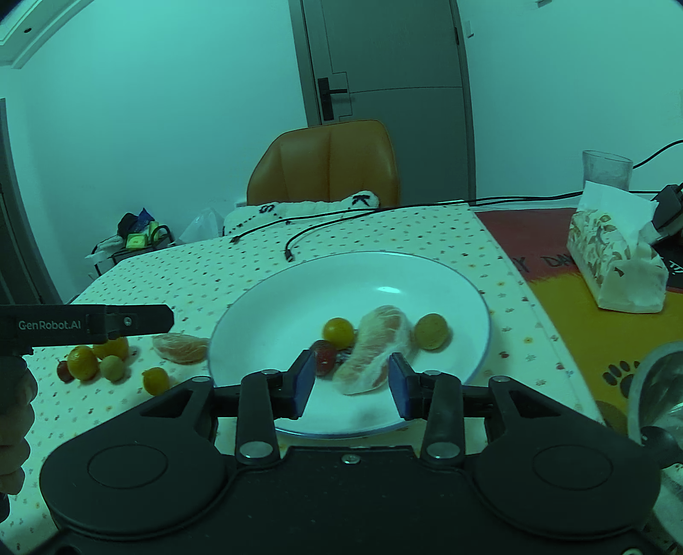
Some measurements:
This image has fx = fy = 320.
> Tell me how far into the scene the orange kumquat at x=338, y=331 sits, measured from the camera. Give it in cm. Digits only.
23.7
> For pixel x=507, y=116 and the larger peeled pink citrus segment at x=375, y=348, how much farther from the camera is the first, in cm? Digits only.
88.8
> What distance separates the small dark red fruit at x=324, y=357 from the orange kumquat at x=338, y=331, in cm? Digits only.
2.7
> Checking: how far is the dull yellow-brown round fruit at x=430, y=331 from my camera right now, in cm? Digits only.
22.3
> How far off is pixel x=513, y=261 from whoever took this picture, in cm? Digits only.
34.2
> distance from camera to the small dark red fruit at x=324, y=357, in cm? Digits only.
21.6
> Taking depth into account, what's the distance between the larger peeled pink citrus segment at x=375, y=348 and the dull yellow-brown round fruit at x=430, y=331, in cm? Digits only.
4.2
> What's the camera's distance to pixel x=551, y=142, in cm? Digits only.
85.0
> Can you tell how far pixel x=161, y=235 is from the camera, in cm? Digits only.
172.3
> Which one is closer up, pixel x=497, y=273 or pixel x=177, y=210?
pixel x=497, y=273
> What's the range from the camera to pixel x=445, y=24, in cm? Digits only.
123.3
